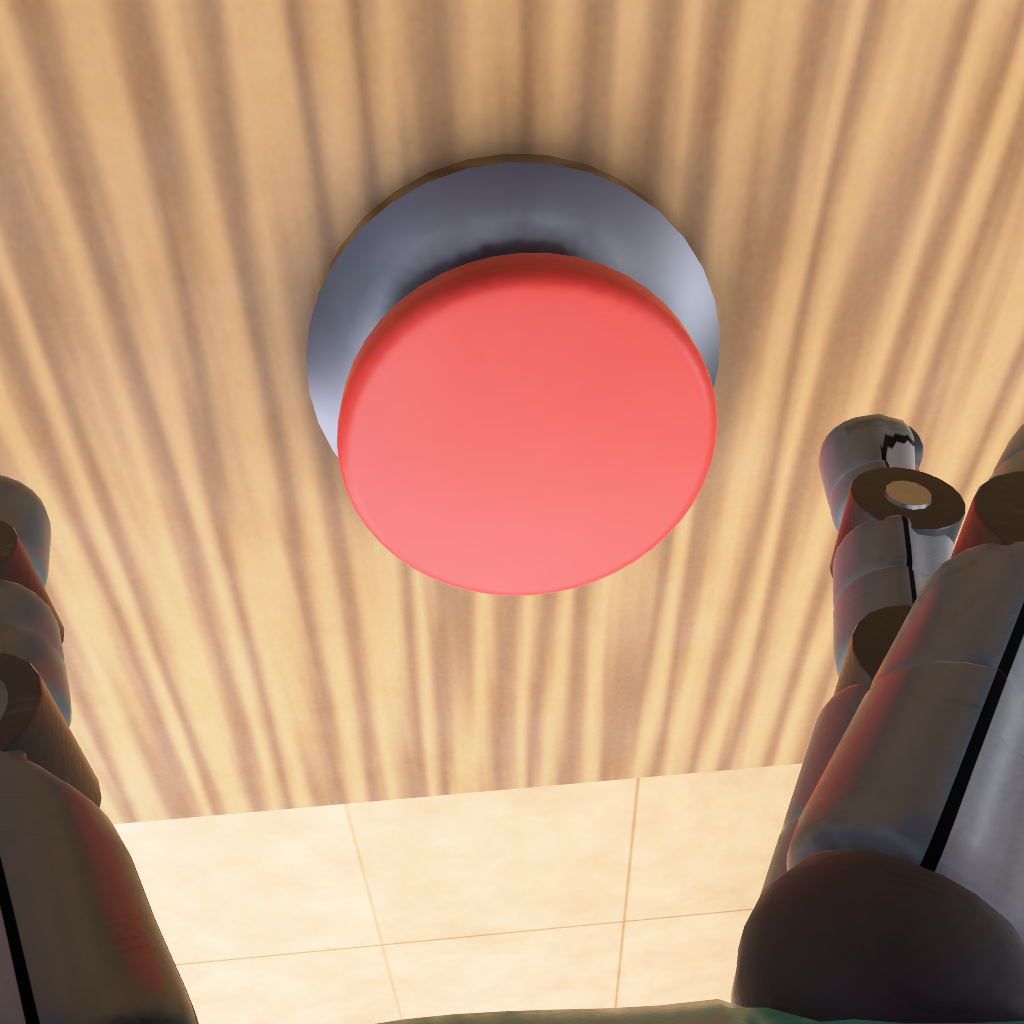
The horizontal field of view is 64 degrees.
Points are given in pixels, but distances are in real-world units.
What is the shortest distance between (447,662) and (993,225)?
0.217 meters

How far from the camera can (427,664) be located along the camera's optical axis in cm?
30.2

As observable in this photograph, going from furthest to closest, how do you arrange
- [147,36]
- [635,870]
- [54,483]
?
[635,870] > [54,483] > [147,36]

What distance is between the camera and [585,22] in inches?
7.23

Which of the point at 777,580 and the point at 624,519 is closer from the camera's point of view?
the point at 624,519

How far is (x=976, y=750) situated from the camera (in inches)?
1.96

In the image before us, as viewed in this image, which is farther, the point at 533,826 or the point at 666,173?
the point at 533,826

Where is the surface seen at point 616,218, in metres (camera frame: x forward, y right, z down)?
(0.199, 0.025, -0.071)

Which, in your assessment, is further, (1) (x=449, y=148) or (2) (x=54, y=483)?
(2) (x=54, y=483)

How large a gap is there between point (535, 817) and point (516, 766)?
1.515 meters

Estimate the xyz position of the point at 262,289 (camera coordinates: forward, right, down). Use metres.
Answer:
(0.214, -0.065, -0.058)

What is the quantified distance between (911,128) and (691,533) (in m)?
0.130

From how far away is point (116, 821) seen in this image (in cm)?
34.3

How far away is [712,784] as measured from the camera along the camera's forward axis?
1735 millimetres

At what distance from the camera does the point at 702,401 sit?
188 mm

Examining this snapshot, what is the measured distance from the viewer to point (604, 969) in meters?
2.201

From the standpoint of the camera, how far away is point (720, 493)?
0.871 ft

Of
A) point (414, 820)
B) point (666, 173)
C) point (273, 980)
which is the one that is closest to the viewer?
point (666, 173)

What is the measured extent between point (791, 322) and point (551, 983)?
2.393m

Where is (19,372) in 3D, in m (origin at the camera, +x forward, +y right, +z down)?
(0.222, -0.132, -0.038)

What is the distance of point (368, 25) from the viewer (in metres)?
0.181

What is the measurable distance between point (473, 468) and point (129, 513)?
0.123 meters
